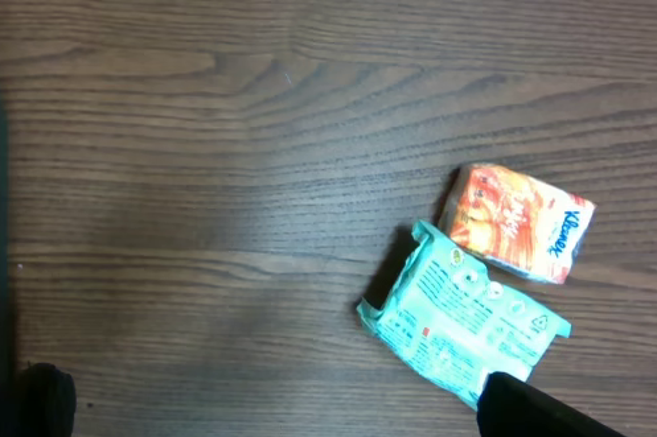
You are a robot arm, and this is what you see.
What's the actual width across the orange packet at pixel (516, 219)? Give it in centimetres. 5.6 cm.
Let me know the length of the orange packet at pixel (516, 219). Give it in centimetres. 8.1 cm.
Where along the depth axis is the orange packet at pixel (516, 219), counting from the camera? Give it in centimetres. 25.0 cm.
